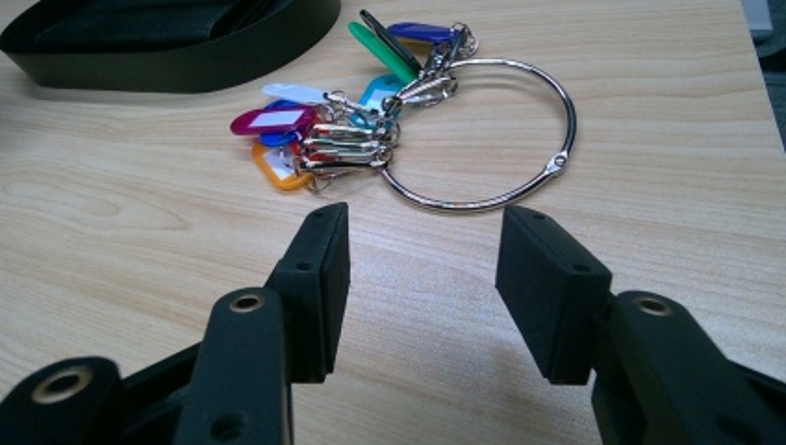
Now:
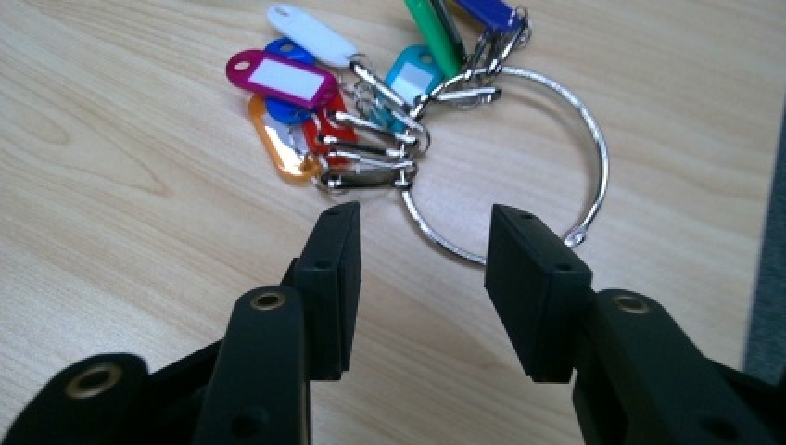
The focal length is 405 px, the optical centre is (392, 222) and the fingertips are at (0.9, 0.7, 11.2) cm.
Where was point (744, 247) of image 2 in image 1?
[757, 130]
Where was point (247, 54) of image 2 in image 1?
[246, 115]
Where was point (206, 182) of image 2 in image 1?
[219, 211]
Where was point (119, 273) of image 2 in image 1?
[145, 293]
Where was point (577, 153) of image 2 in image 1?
[545, 106]
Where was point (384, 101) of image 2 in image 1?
[354, 110]
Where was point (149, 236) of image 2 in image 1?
[171, 260]
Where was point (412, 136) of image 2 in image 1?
[383, 128]
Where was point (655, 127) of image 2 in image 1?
[616, 68]
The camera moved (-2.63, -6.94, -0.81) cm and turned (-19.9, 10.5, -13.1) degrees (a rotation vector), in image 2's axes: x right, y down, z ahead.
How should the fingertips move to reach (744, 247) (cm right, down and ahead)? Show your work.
In image 1: (757, 130)
Lens distortion: small
Without the rotation = (757, 130) rotated by (19.9, -10.5, 13.1) degrees = (695, 70)
Shift in y = 70 - 247 = -177 px
Pixels from centre = 70 - 222 = -152 px
Depth = (focal length * move down - pixels from centre * move ahead) / shift = (405 * (-6.94) - (-152) * (-0.81)) / (-177) = (-2810.7 - 123.12) / (-177) = -2933.82 / (-177) = 16.6 cm
Right of the camera: about 14.6 cm
Down from the camera: about 1.1 cm
Offset = (right, down, depth) - fingertips = (14.6, 1.1, 16.6) - (0.9, 0.7, 11.2) = (13.7, 0.4, 5.4) cm
Would the fingertips close on that exact spot? no
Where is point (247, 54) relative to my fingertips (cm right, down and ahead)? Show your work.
In image 1: (246, 115)
Lens distortion: small
Without the rotation = (246, 115) rotated by (19.9, -10.5, 13.1) degrees = (171, -132)
Shift in y = -132 - 54 = -186 px
Pixels from centre = -132 - 222 = -354 px
Depth = (focal length * move down - pixels from centre * move ahead) / shift = (405 * (-6.94) - (-354) * (-0.81)) / (-186) = (-2810.7 - 286.74) / (-186) = -3097.44 / (-186) = 16.7 cm
Right of the camera = (x - centre x) * depth / focal length = (247 - 392) * 16.7 / 405 = -6.0 cm
Down from the camera = (y - centre y) * depth / focal length = (54 - 222) * 16.7 / 405 = -6.9 cm
Offset = (right, down, depth) - fingertips = (-6.0, -6.9, 16.7) - (0.9, 0.7, 11.2) = (-6.9, -7.6, 5.5) cm
Would the fingertips close on that exact spot? no
